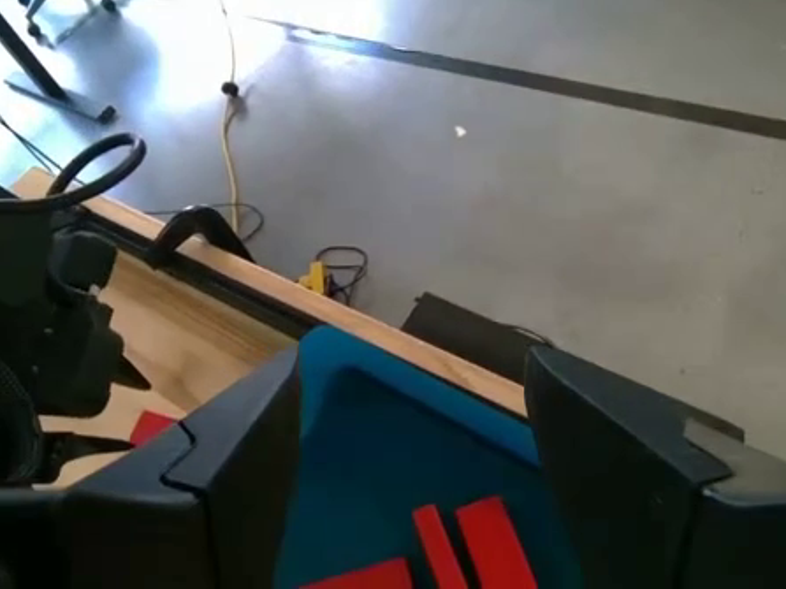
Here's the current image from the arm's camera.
Q1. In gripper coordinates, how is the red block at x=493, y=545 offset from the fingertips? Use a full sentence.
A1. The displacement from the fingertips to the red block at x=493, y=545 in the end-effector frame is 2.6 inches to the right, 8.3 inches down and 6.4 inches forward.

